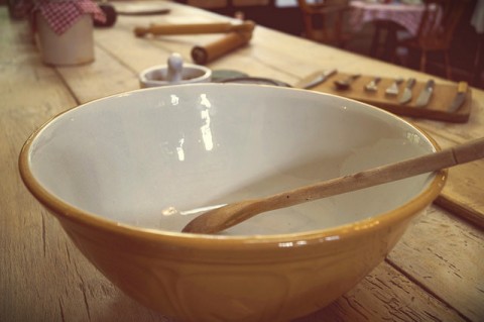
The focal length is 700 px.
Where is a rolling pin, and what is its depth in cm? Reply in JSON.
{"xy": [194, 28], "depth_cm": 202.0}
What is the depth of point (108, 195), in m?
1.002
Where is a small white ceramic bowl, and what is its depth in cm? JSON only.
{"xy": [162, 72], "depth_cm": 141.9}
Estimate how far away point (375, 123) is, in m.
0.984
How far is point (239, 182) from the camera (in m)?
1.079
